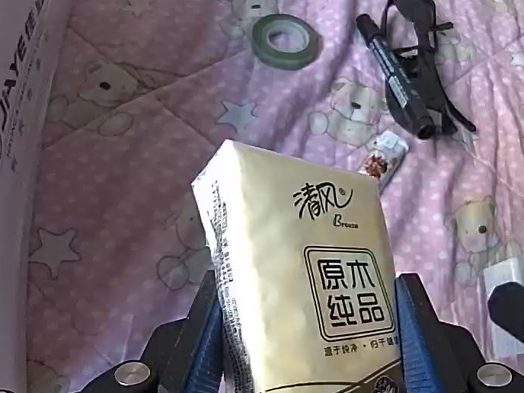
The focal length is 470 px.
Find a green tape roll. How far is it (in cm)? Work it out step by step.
Location: (286, 37)
Endpoints: (251, 42), (321, 42)
Apparent span = 321 - 251 = 70 px
Physical span ≈ 5.0 cm
Depth = focal length × physical span / apparent span = 470 × 5.0 / 70 = 33.6 cm
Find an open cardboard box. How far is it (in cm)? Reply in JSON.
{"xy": [3, 131], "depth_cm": 17.0}
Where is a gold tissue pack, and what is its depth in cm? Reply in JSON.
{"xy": [308, 291], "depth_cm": 10.1}
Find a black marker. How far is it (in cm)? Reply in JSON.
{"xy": [400, 85], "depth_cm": 30.6}
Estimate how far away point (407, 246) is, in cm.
27.5
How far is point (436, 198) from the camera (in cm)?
29.8
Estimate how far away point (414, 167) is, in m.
0.307
